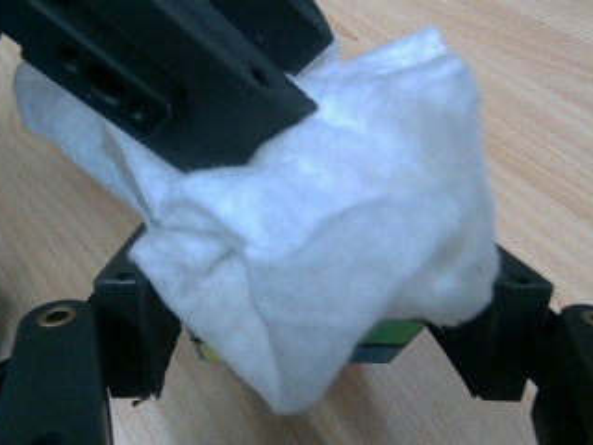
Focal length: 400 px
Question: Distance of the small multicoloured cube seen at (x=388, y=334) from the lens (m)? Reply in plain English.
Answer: Roughly 0.086 meters.

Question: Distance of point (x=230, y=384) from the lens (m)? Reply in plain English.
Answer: Roughly 0.126 meters.

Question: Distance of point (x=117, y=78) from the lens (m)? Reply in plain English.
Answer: Roughly 0.061 meters.

